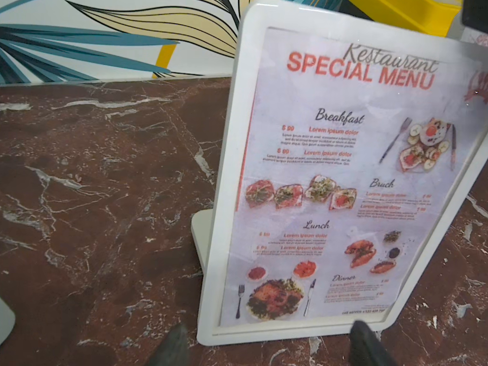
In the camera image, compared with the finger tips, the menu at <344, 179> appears higher.
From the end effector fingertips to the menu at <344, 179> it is 106 mm.
